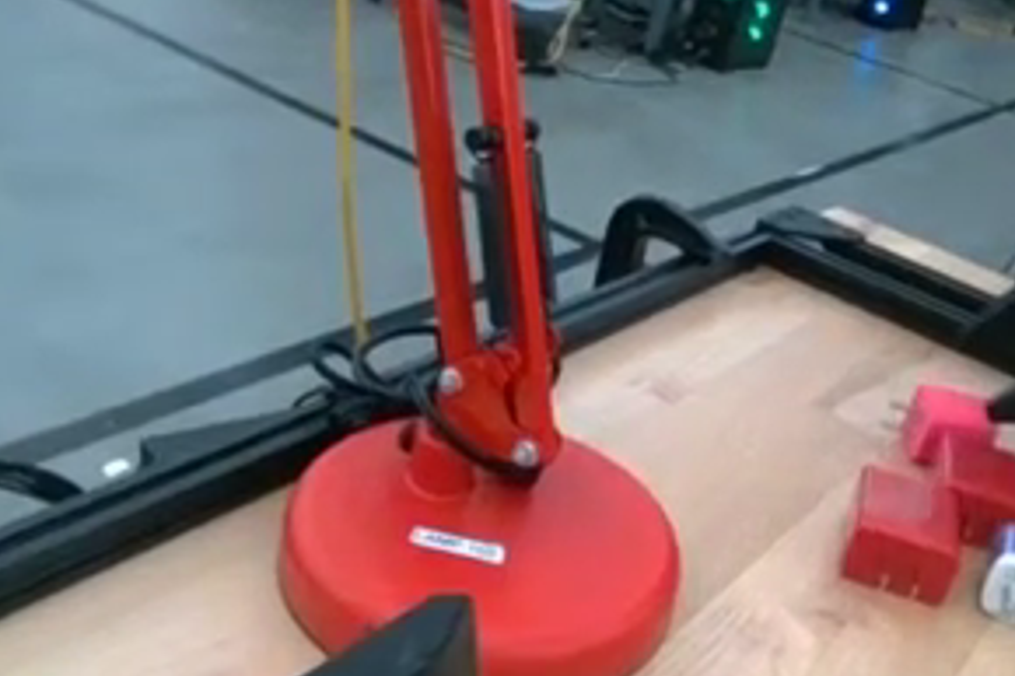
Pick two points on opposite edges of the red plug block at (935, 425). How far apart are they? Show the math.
Physical size: about 4.2 cm
Edge pixels: (904, 425), (992, 425)
Size in pixels = 992 - 904 = 88 px
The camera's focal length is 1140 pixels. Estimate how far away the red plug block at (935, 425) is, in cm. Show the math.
Depth = focal length * physical size / size in pixels = 1140 * 4.2 / 88 = 54.4 cm
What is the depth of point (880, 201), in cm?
379.7
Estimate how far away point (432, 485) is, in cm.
41.5
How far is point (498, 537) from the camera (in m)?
0.405
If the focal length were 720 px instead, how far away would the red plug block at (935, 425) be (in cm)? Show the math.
Depth = focal length * physical size / size in pixels = 720 * 4.2 / 88 = 34.4 cm
